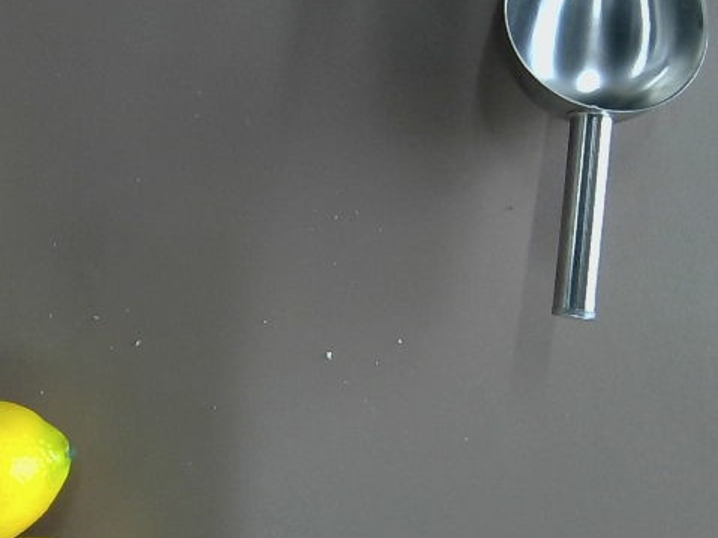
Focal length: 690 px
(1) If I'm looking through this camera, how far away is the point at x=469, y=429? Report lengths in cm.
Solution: The camera is 36.8 cm from the point at x=469, y=429.
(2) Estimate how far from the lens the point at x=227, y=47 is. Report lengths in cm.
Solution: Around 34.9 cm.
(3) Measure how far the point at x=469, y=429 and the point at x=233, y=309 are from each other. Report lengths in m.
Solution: Roughly 0.138 m in a straight line.
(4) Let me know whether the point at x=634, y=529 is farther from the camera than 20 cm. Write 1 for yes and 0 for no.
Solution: 1
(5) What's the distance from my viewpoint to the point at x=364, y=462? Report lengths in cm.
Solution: Somewhere near 36.5 cm.
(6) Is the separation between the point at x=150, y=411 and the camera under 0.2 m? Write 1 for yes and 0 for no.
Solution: 0
